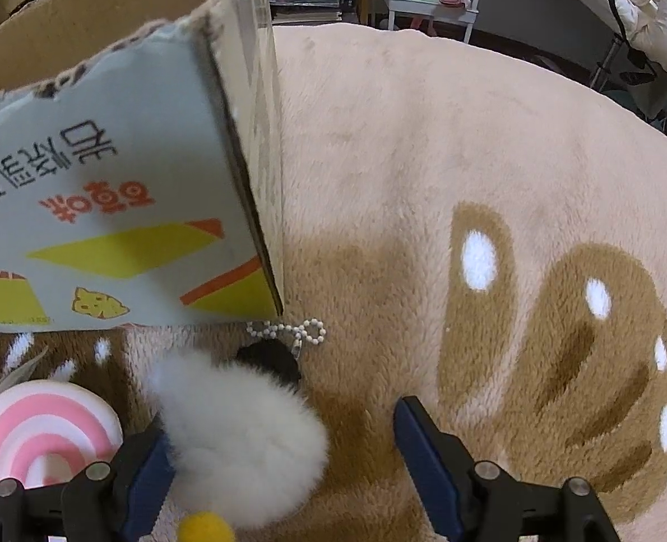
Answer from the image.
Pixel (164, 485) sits 7.3 cm from the camera.
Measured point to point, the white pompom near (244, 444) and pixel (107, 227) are 6.4 cm apart.
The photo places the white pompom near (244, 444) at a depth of 8.1 cm.
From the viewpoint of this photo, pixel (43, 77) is 12.4 cm away.
